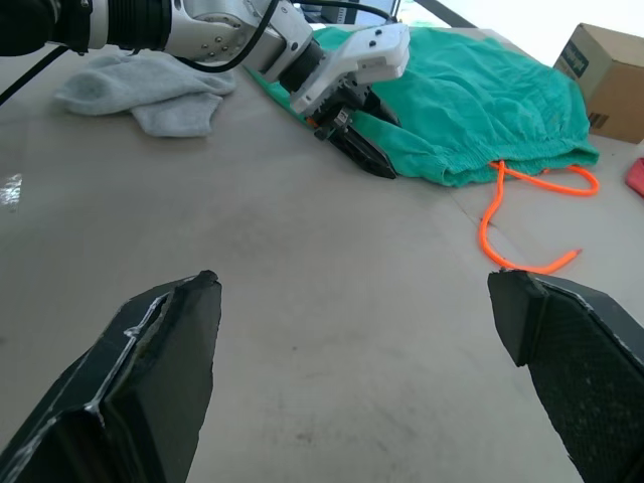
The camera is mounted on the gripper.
nearest to cam (point [610, 411]|point [432, 74])	point [610, 411]
nearer item, point [508, 130] vs point [616, 327]	point [616, 327]
sensor-to-point [222, 102] distance (centimeters)	43.5
point [191, 157] z distance from camera (centimeters)	36.4
dist point [616, 327] to point [432, 74] (centimeters)	48.7
point [508, 130] to point [191, 157] straight line (centimeters)	35.3
